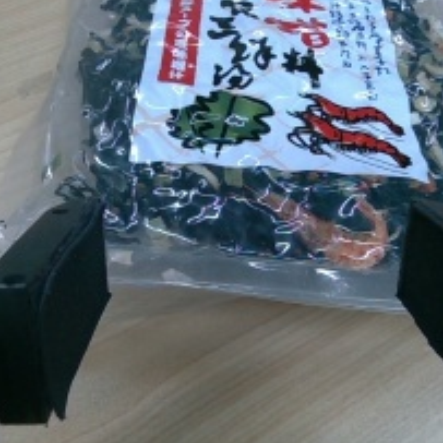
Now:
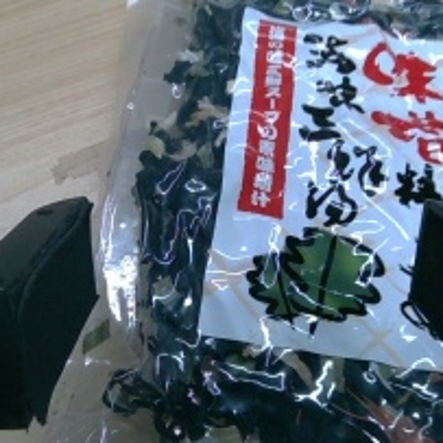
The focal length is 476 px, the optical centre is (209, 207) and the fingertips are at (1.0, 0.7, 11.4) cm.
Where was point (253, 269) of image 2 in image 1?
[170, 117]
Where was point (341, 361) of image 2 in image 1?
[240, 169]
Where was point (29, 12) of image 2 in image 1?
out of view
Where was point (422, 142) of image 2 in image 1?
[305, 35]
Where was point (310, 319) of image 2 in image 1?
[216, 146]
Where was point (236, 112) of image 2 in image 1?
[157, 22]
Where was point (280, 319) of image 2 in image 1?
[193, 147]
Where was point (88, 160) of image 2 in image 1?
[46, 81]
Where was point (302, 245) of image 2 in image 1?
[209, 101]
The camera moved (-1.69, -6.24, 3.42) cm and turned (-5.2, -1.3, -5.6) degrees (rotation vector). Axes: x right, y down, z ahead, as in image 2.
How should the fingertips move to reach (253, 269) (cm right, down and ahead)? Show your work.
Same point in image 1: (170, 117)
Lens distortion: small
Corrected for the turn = (170, 117) rotated by (5.2, 1.3, 5.6) degrees = (191, 69)
Parallax in y = 69 - 269 = -200 px
Pixels from centre = 69 - 207 = -138 px
Depth = (focal length × move down - pixels from centre × move ahead) / parallax = (476 × (-6.24) - (-138) × 3.42) / (-200) = (-2970.24 - (-471.96)) / (-200) = -2498.28 / (-200) = 12.5 cm
Right of the camera = (x - centre x) × depth / focal length = (253 - 209) × 12.5 / 476 = 1.2 cm
Down from the camera = (y - centre y) × depth / focal length = (269 - 207) × 12.5 / 476 = 1.6 cm
From the fingertips = (right, down, depth) - fingertips = (1.2, 1.6, 12.5) - (1.0, 0.7, 11.4) = (0.2, 0.9, 1.1) cm
Would the fingertips close on that exact spot? maybe
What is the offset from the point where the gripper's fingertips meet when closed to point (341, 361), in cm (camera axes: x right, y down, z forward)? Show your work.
Same point in image 1: (240, 169)
Lens distortion: small
Corrected for the turn = (240, 169) rotated by (5.2, 1.3, 5.6) degrees = (257, 129)
Parallax in y = 129 - 361 = -232 px
Pixels from centre = 129 - 207 = -78 px
Depth = (focal length × move down - pixels from centre × move ahead) / parallax = (476 × (-6.24) - (-78) × 3.42) / (-232) = (-2970.24 - (-266.76)) / (-232) = -2703.48 / (-232) = 11.7 cm
Right of the camera = (x - centre x) × depth / focal length = (341 - 209) × 11.7 / 476 = 3.2 cm
Down from the camera = (y - centre y) × depth / focal length = (361 - 207) × 11.7 / 476 = 3.8 cm
From the fingertips = (right, down, depth) - fingertips = (3.2, 3.8, 11.7) - (1.0, 0.7, 11.4) = (2.2, 3.1, 0.3) cm
Would the fingertips close on that exact spot? no
